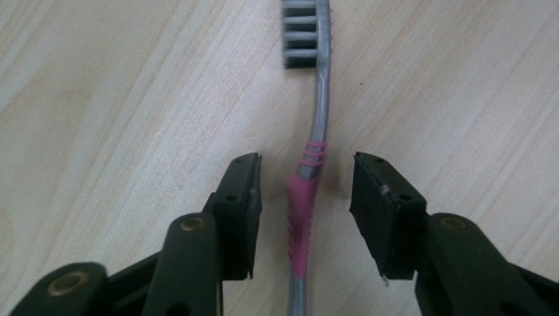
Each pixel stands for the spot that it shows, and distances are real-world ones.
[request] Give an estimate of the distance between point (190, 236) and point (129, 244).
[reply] Looks like 6.8 cm.
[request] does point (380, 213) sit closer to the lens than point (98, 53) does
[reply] yes
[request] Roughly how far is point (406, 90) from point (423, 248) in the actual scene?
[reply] Close to 7.0 cm.
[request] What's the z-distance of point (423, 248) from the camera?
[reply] The camera is 6.8 cm from point (423, 248).
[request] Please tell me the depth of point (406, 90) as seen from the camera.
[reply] That's 11.5 cm.
